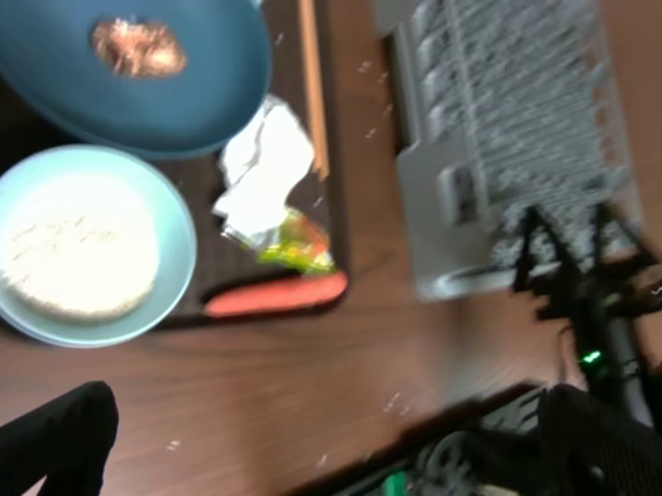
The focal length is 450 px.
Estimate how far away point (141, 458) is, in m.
0.306
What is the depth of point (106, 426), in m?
0.091
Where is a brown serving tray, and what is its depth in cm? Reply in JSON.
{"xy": [4, 132], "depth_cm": 28.4}
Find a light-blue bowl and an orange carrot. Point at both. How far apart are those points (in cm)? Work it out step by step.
Light-blue bowl: at (75, 163), depth ~ 27.5 cm
Orange carrot: at (305, 291), depth ~ 38.2 cm
Difference across the image ~ 16.3 cm
Depth difference = 38.2 - 27.5 = 10.7 cm
Distance = sqrt(difference across the image**2 + depth difference**2) = sqrt(16.3**2 + 10.7**2) = 19.5 cm
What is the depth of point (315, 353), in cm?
41.3
